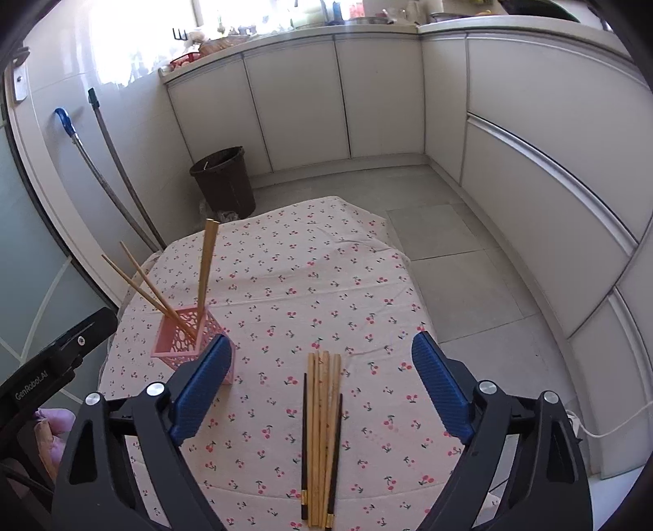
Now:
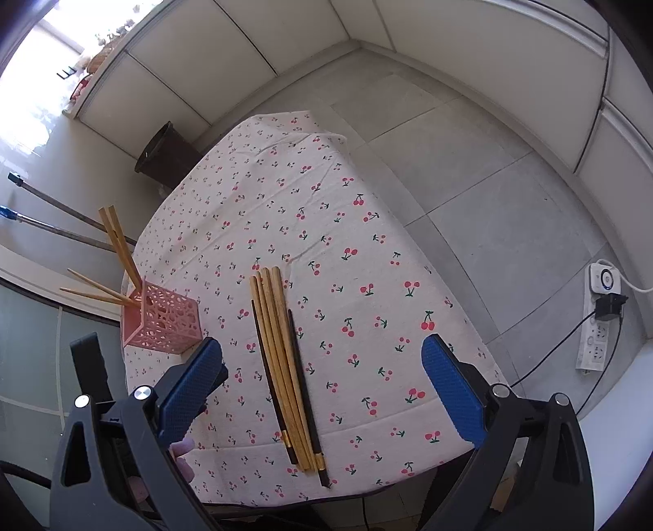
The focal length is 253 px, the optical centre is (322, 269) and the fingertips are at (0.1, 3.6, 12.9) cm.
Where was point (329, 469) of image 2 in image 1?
[335, 527]
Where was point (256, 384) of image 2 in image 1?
[286, 445]
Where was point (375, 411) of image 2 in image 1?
[392, 488]
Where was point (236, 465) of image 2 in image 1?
[227, 507]
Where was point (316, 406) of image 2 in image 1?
[342, 475]
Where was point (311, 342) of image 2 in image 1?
[354, 425]
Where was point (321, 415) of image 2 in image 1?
[344, 484]
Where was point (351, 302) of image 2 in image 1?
[397, 404]
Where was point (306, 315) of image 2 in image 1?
[355, 403]
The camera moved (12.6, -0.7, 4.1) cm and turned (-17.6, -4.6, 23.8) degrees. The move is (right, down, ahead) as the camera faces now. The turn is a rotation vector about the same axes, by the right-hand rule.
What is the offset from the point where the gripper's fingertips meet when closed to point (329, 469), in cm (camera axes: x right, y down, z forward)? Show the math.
Same point in image 1: (335, 527)
Lens distortion: too large to triangulate
Depth ≈ 19.5 cm
Right of the camera ≈ 0.7 cm
Down from the camera ≈ 20.1 cm
From the fingertips = (right, down, depth) - fingertips = (0.7, 20.1, 19.5) - (0.1, 3.6, 12.9) = (0.6, 16.5, 6.6) cm
Between the fingers? no
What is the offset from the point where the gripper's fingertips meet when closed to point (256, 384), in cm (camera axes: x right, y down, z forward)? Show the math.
Same point in image 1: (286, 445)
Lens distortion: too large to triangulate
Depth ≈ 26.2 cm
Right of the camera ≈ -7.5 cm
Down from the camera ≈ 13.2 cm
From the fingertips = (right, down, depth) - fingertips = (-7.5, 13.2, 26.2) - (0.1, 3.6, 12.9) = (-7.6, 9.6, 13.3) cm
Between the fingers? no
